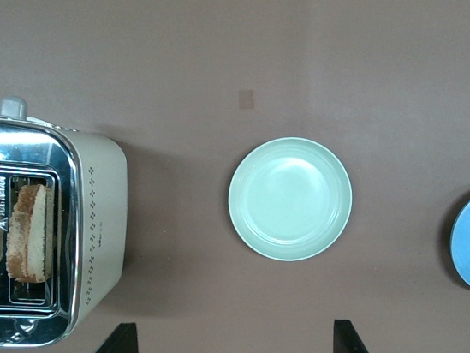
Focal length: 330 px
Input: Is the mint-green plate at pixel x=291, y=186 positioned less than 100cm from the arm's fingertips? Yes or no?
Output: Yes.
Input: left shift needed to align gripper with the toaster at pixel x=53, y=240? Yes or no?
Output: Yes.
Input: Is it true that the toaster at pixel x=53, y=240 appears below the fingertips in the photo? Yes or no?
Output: No.
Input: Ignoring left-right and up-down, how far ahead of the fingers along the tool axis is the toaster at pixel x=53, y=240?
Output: About 19.0cm along the axis.
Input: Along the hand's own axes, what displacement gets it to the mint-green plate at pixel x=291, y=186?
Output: You'd move 6.3cm right, 5.6cm up and 38.8cm forward.
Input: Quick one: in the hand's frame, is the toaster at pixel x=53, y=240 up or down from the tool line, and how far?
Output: Offset is 0.6cm up.
